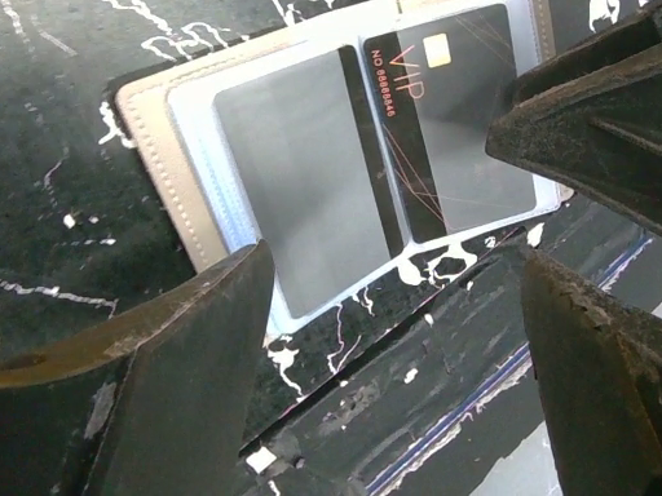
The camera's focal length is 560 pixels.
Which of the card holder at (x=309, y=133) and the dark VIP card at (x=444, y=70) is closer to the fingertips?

card holder

